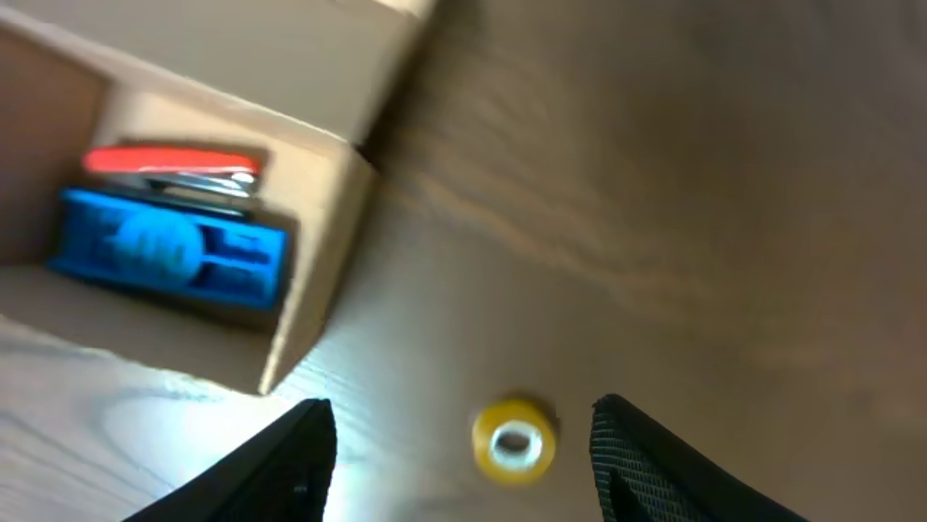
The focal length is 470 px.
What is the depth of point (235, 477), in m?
0.061
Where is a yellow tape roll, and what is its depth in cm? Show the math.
Position in the image: (513, 428)
Edge pixels: (514, 399), (514, 485)
Span in the image = 485 - 399 = 86 px
Physical span ≈ 6.4 cm
Distance from the camera = focal length · physical span / span in the image = 470 · 6.4 / 86 = 35.0 cm
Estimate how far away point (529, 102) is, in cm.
33.1
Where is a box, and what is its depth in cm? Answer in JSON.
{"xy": [242, 73], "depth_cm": 23.6}
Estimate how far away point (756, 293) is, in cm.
35.0
